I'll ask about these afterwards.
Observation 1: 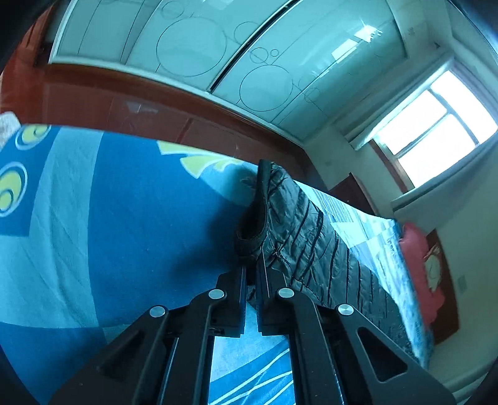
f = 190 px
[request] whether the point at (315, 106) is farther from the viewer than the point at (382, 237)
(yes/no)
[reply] yes
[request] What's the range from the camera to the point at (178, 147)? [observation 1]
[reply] From the lens, the point at (178, 147) is about 0.162 metres away.
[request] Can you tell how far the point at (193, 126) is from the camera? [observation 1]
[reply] The point at (193, 126) has a depth from the camera of 1.289 metres.
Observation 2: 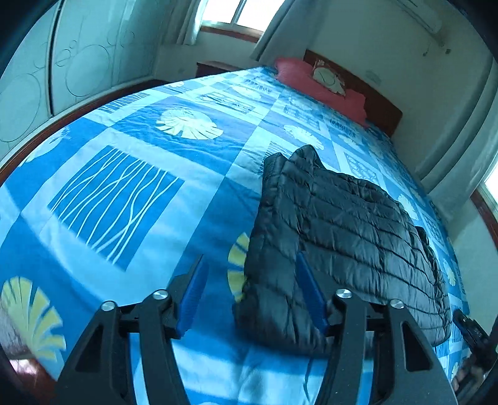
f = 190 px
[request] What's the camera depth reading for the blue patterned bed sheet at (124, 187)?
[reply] In camera coordinates, the blue patterned bed sheet at (124, 187) has a depth of 0.185 metres.
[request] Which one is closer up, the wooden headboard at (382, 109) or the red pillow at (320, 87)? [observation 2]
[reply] Of the red pillow at (320, 87) and the wooden headboard at (382, 109), the one nearer the lens is the red pillow.
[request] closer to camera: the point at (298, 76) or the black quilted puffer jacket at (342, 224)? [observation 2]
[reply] Comparing how far the point at (298, 76) and the black quilted puffer jacket at (342, 224) are from the camera, the nearer is the black quilted puffer jacket at (342, 224).
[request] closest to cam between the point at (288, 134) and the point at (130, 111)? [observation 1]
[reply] Of the point at (288, 134) and the point at (130, 111), the shallower in depth is the point at (130, 111).
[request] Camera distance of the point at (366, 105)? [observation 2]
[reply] The distance from the camera to the point at (366, 105) is 1.311 metres.
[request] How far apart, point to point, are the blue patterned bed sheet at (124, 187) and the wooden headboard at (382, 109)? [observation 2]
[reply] From the blue patterned bed sheet at (124, 187) to the wooden headboard at (382, 109) it is 1.950 metres.
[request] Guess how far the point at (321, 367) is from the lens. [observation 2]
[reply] Seen from the camera, the point at (321, 367) lies at a depth of 0.129 metres.
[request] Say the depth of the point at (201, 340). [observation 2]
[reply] The distance from the camera to the point at (201, 340) is 0.124 metres.
